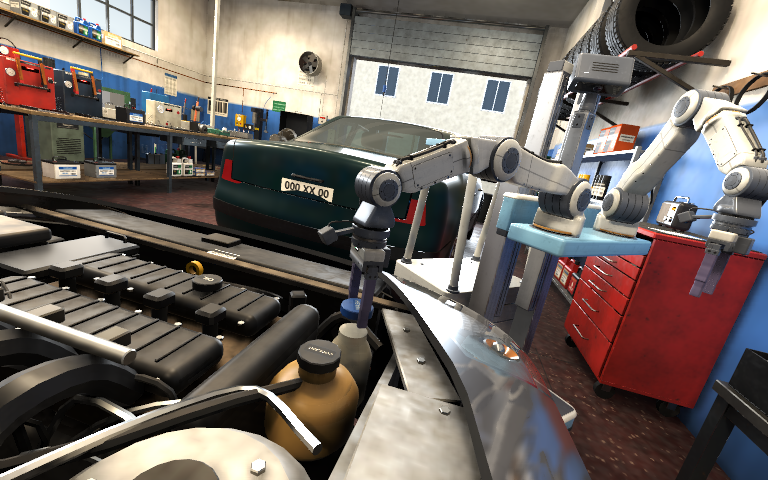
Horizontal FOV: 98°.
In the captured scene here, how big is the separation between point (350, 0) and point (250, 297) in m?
8.39

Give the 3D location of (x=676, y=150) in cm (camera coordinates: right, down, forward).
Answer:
(81.9, -25.1, 93.0)

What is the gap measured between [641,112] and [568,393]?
255.3 cm

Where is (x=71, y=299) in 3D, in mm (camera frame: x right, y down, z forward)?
(-518, 99, 550)

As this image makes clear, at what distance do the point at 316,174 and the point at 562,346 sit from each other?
2.01 m

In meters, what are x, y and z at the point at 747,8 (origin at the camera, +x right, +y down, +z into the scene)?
(2.106, -1.341, 1.923)

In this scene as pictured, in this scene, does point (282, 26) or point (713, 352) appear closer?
point (713, 352)

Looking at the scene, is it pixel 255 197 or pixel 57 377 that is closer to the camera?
pixel 57 377

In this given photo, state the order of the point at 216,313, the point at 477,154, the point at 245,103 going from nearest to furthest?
the point at 216,313, the point at 477,154, the point at 245,103

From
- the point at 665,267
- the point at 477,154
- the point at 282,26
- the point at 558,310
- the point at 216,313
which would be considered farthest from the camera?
the point at 282,26

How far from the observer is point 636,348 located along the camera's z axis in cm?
165.6

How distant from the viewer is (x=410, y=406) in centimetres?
39.4

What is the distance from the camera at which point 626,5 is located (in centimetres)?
208.9

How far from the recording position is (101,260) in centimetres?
70.6

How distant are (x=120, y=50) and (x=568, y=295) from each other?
27.857 ft

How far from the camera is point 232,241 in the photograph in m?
0.96

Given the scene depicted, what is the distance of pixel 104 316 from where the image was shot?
0.52m

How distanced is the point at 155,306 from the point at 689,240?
2014 mm

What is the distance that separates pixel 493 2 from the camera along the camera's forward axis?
6168 millimetres

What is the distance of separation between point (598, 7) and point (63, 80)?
6.61 meters

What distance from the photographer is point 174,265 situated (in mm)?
1024

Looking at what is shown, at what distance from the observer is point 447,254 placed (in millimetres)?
2359

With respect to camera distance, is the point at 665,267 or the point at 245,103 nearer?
the point at 665,267
